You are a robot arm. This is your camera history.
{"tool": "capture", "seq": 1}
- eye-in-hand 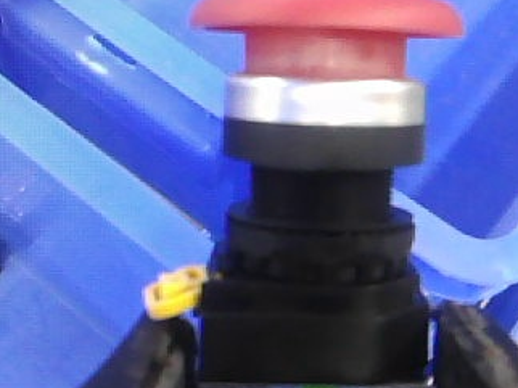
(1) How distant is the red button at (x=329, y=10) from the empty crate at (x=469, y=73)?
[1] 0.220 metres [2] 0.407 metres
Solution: [2] 0.407 metres
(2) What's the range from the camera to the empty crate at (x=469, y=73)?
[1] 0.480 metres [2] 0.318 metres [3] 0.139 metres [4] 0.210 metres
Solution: [1] 0.480 metres
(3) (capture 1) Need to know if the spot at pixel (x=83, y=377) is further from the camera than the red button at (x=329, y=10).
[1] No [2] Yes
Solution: [2] Yes
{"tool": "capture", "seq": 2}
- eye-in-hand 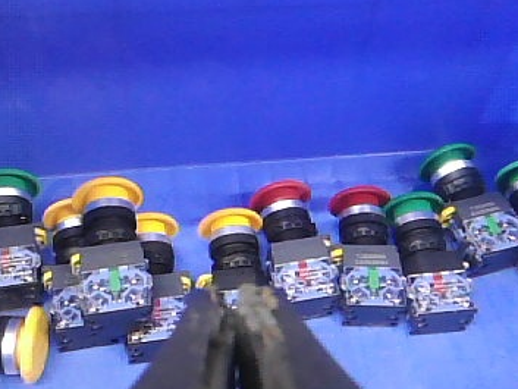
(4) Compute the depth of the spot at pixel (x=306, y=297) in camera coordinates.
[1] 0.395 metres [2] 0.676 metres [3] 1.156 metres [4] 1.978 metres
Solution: [1] 0.395 metres
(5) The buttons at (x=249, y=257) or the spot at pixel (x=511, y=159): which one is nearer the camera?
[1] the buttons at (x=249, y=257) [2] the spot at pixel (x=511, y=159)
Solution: [1] the buttons at (x=249, y=257)
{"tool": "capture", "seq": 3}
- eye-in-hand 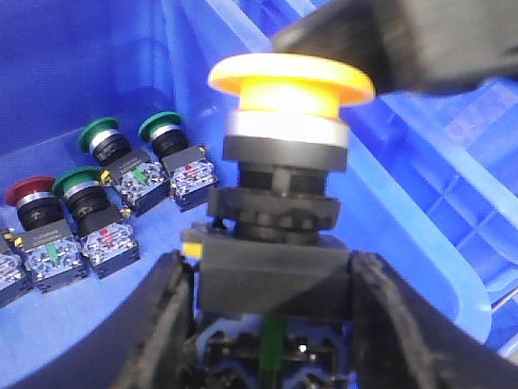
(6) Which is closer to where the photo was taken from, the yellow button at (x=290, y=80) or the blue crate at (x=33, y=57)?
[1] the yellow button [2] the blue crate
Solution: [1] the yellow button
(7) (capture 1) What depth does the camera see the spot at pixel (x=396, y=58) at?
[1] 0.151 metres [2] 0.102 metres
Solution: [2] 0.102 metres
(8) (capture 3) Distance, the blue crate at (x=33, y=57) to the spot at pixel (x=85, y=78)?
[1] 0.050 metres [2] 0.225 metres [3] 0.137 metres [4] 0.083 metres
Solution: [1] 0.050 metres
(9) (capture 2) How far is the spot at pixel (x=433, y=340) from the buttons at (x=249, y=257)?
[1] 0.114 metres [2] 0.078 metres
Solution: [1] 0.114 metres
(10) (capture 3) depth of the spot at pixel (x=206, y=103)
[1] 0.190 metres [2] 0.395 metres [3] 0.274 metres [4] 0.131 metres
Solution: [2] 0.395 metres
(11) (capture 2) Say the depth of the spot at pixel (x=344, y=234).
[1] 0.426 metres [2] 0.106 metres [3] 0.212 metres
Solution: [1] 0.426 metres
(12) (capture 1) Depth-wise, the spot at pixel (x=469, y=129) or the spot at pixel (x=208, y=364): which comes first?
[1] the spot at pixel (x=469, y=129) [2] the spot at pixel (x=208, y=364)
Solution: [2] the spot at pixel (x=208, y=364)
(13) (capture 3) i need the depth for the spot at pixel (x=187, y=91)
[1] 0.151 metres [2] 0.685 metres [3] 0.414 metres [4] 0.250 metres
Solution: [3] 0.414 metres
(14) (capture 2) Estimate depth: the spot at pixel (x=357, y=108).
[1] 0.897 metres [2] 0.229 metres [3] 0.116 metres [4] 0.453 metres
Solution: [4] 0.453 metres
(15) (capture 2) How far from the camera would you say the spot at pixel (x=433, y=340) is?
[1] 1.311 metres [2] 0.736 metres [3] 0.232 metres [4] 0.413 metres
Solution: [4] 0.413 metres
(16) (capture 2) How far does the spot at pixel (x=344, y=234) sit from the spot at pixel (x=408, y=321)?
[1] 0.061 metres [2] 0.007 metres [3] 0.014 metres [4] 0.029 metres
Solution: [1] 0.061 metres
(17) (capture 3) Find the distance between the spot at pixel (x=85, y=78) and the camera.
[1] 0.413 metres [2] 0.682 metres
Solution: [1] 0.413 metres
